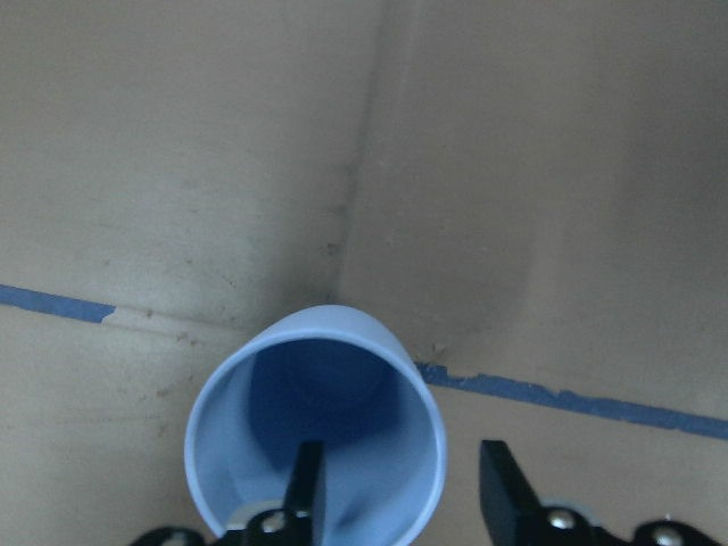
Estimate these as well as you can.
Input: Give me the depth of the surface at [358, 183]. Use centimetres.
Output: 25.0
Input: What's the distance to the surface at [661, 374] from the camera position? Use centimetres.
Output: 26.0
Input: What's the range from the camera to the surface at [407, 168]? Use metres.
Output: 0.249
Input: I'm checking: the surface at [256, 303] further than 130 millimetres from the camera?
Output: yes
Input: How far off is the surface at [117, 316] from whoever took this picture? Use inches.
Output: 10.2
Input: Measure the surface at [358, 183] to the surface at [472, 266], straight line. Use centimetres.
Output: 6.8
